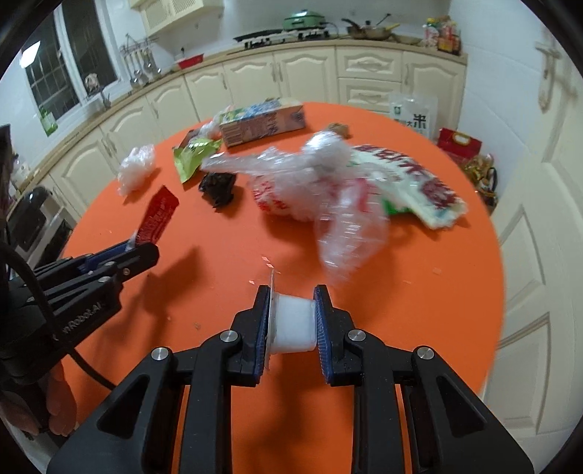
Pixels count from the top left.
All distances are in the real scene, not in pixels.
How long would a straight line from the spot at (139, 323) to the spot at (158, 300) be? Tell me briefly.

2.4 centimeters or so.

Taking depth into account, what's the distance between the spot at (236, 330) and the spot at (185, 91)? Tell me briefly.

About 196.9 centimeters.

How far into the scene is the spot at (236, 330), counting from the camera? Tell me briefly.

It's about 7.9 centimeters away.

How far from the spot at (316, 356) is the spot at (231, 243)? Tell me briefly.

The distance is about 10.2 centimeters.

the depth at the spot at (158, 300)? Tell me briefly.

I'd estimate 14.3 centimeters.

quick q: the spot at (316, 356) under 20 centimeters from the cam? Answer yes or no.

yes

